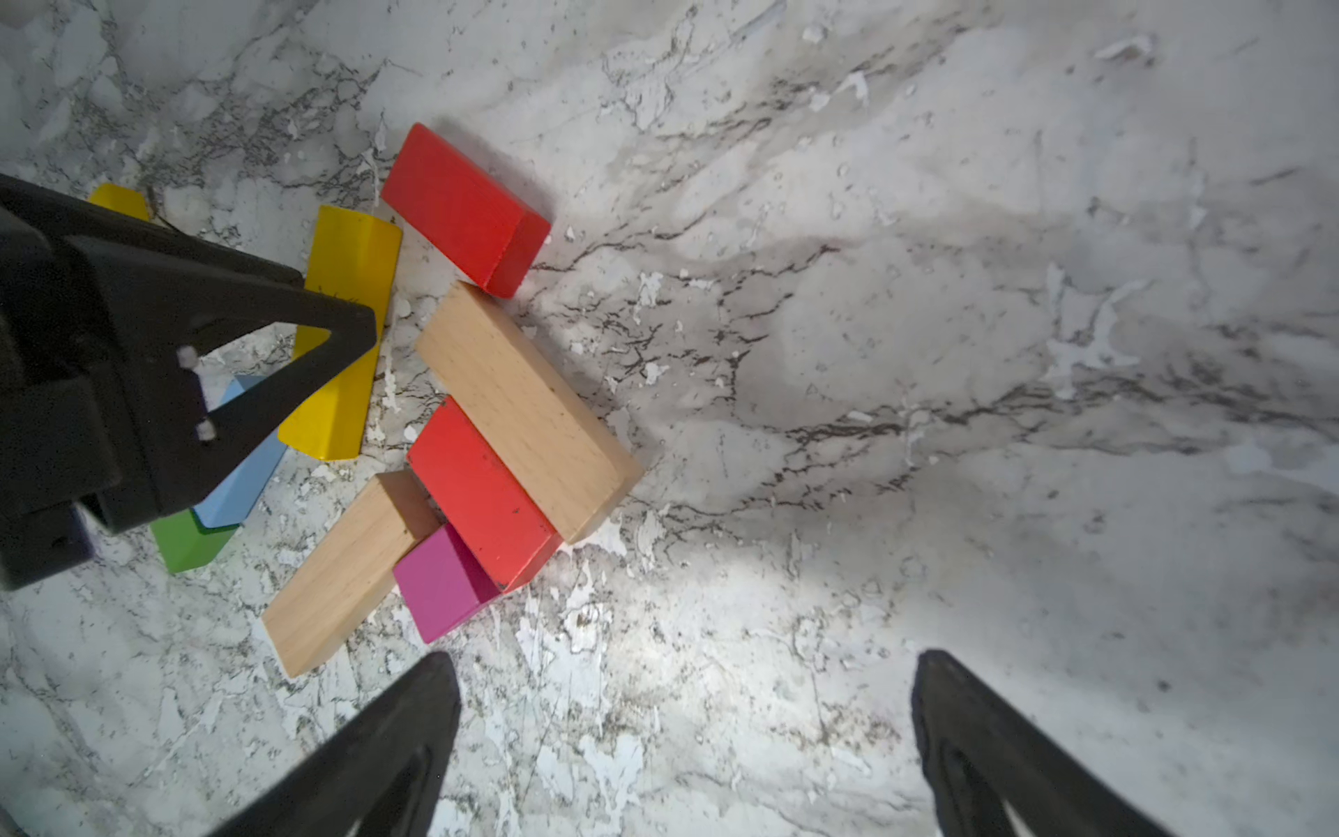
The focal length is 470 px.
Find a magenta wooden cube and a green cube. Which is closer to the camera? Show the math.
Magenta wooden cube: pixel (448, 588), depth ~ 16.4 cm
Green cube: pixel (188, 545), depth ~ 21.4 cm
Depths: 16.4 < 21.4
Closer to the camera: magenta wooden cube
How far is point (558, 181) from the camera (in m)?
0.166
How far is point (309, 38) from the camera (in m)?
0.209
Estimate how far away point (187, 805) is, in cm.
23.9
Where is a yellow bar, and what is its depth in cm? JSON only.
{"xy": [356, 245], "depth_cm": 17.8}
